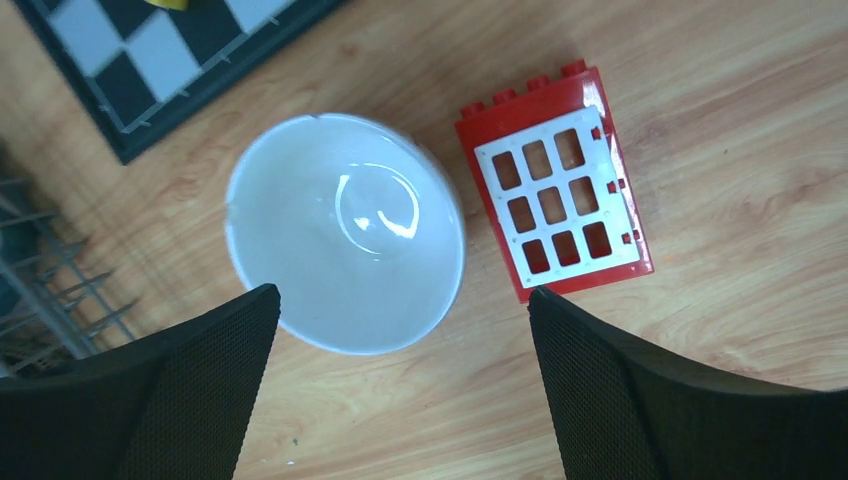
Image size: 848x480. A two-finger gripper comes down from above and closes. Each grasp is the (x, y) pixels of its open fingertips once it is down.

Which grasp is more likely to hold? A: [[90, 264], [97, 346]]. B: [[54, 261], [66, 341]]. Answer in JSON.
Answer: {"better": "A", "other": "misses"}

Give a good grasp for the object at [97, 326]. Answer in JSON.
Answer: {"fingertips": [[87, 264], [111, 343]]}

